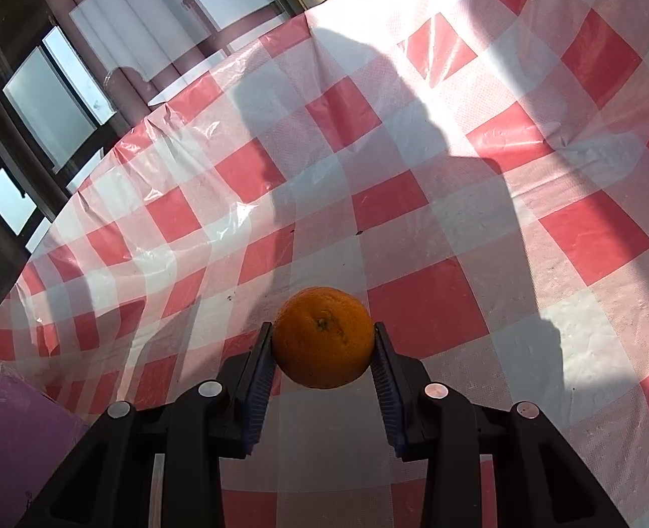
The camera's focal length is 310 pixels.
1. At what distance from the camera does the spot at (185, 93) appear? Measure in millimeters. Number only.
252
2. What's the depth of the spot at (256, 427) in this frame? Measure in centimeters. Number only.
7.4
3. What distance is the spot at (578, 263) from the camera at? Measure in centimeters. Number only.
11.8
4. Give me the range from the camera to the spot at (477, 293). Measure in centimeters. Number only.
14.3
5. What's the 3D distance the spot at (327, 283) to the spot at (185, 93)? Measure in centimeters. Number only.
23.4
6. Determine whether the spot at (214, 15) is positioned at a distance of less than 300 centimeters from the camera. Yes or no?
Yes.
